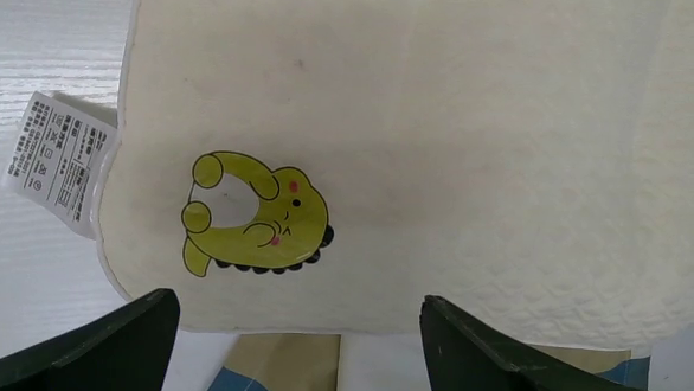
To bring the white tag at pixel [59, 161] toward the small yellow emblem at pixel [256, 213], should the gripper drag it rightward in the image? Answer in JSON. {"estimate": "yes"}
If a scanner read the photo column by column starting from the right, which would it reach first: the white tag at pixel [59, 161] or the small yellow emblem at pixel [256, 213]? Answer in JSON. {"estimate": "the small yellow emblem"}
